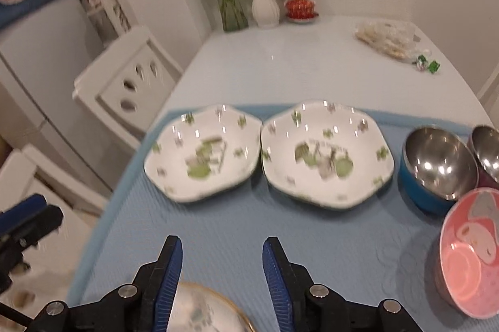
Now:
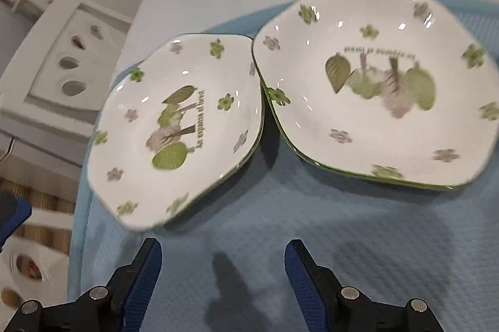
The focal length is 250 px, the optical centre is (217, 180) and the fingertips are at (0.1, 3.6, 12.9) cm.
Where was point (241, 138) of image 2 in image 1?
[242, 170]
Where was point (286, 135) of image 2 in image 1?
[265, 174]
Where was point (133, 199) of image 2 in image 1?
[173, 187]
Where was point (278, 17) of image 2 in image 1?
[280, 114]
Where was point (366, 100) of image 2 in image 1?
[310, 168]
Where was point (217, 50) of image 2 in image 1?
[242, 123]
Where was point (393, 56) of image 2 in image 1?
[334, 149]
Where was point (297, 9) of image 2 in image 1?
[292, 113]
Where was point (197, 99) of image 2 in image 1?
[222, 146]
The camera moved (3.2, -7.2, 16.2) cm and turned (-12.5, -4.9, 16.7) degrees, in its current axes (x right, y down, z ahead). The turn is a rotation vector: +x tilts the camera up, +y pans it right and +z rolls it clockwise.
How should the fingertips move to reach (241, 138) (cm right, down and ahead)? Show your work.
In image 1: (242, 170)
Lens distortion: small
Corrected for the turn = (242, 170) rotated by (12.5, 4.9, -16.7) degrees = (253, 104)
Disparity in y = 104 - 138 = -34 px
Pixels from centre = 104 - 180 = -76 px
Depth = (focal length × move down - pixels from centre × move ahead) / disparity = (250 × (-7.2) - (-76) × 16.2) / (-34) = (-1800 - (-1231.2)) / (-34) = -568.8 / (-34) = 16.7 cm
Right of the camera = (x - centre x) × depth / focal length = (241 - 217) × 16.7 / 250 = 1.6 cm
Down from the camera = (y - centre y) × depth / focal length = (138 - 180) × 16.7 / 250 = -2.8 cm
Offset = (right, down, depth) - fingertips = (1.6, -2.8, 16.7) - (0.1, 3.6, 12.9) = (1.5, -6.4, 3.8) cm
Is that point where the fingertips would close? no
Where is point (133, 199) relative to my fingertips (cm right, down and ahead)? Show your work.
In image 1: (173, 187)
Lens distortion: small
Corrected for the turn = (173, 187) rotated by (12.5, 4.9, -16.7) degrees = (190, 142)
Disparity in x = 190 - 133 = 57 px
Pixels from centre = 190 - 217 = -27 px
Depth = (focal length × move right - pixels from centre × move ahead) / disparity = (250 × 3.2 - (-27) × 16.2) / 57 = (800 - (-437.4)) / 57 = 1237.4 / 57 = 21.7 cm
Right of the camera ≈ -7.7 cm
Down from the camera ≈ 1.7 cm
Offset = (right, down, depth) - fingertips = (-7.7, 1.7, 21.7) - (0.1, 3.6, 12.9) = (-7.8, -1.9, 8.8) cm
Is that point where the fingertips would close? no
